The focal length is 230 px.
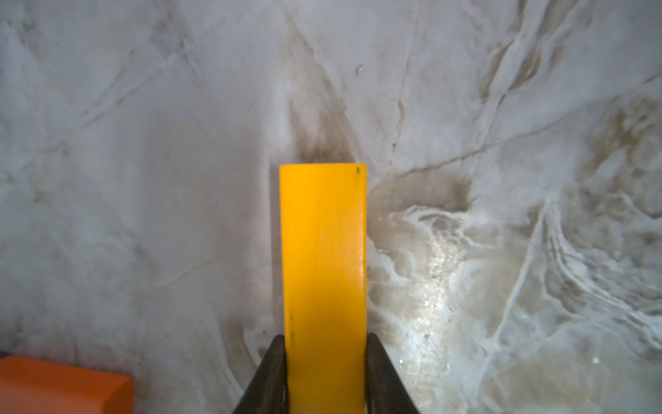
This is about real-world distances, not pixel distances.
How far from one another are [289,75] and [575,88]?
0.349ft

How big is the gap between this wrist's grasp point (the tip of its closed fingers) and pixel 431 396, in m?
0.050

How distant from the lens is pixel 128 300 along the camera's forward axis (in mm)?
104

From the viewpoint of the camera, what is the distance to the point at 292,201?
0.262ft

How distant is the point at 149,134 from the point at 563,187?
0.165 m

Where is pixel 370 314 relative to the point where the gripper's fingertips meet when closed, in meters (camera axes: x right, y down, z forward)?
(0.018, -0.011, 0.002)

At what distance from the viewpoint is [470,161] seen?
9.0cm

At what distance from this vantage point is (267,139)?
0.093 m

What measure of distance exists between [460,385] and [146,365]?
0.140 meters

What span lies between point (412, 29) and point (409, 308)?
10.1 cm

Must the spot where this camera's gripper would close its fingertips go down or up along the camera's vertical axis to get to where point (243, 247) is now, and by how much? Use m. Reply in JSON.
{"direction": "up", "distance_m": 0.037}

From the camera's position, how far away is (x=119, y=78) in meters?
0.095

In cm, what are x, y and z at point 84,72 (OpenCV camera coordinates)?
(-9.9, -5.5, 9.5)

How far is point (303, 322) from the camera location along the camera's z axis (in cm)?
8.4

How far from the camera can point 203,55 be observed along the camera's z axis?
3.61 inches

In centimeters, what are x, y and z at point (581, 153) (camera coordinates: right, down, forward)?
(9.6, -2.2, 8.7)

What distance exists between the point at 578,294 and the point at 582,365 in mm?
29

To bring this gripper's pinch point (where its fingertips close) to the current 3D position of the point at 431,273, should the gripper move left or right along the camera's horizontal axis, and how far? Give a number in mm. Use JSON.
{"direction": "right", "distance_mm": 42}

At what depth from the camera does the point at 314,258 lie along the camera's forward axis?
81 mm

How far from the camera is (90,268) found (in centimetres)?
10.3

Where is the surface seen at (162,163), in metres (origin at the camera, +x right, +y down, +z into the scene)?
(-0.068, -0.020, 0.097)

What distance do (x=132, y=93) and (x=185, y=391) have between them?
124mm
